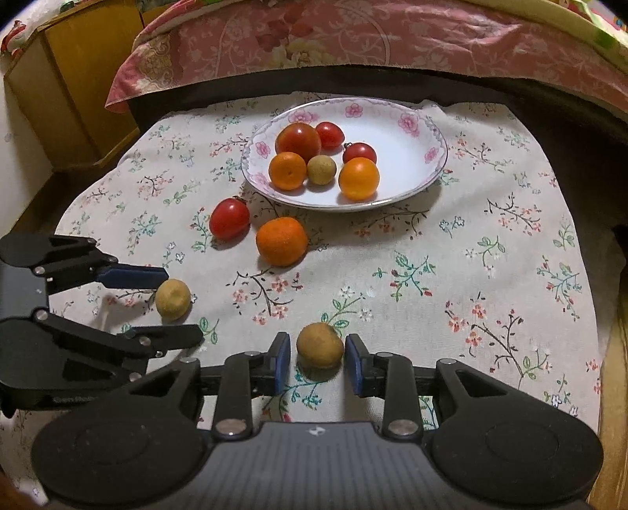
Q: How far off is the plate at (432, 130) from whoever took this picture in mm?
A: 239
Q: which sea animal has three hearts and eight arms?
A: an octopus
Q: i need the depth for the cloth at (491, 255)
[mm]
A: 193
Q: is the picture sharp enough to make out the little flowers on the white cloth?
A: yes, the floral print is clear and easy to see.
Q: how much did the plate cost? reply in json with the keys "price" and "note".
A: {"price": null, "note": "can't tell what it cost from a photo"}
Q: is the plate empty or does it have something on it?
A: it has several small round fruits on it.
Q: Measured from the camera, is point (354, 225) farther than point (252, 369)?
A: Yes
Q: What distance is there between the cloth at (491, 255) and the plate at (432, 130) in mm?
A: 132
